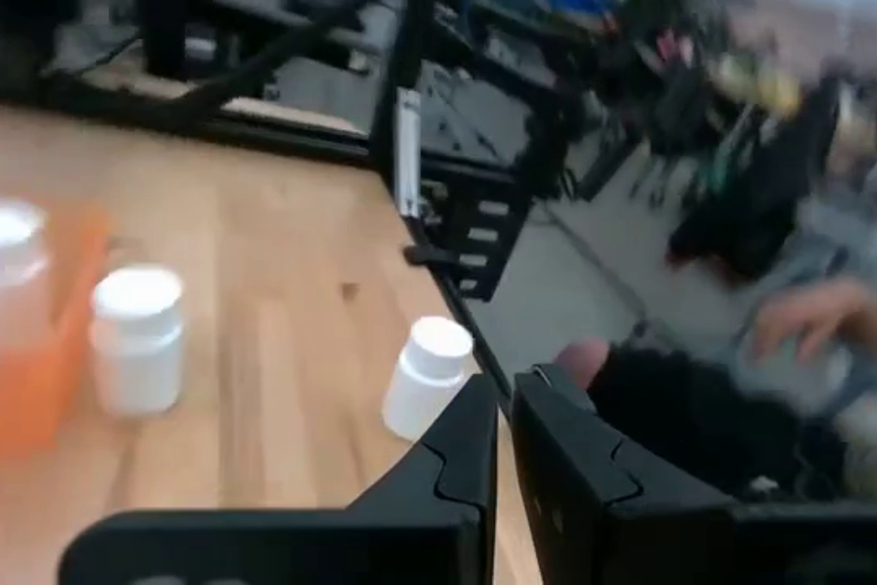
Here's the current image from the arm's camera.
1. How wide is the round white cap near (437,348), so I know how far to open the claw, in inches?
Around 1.3 in
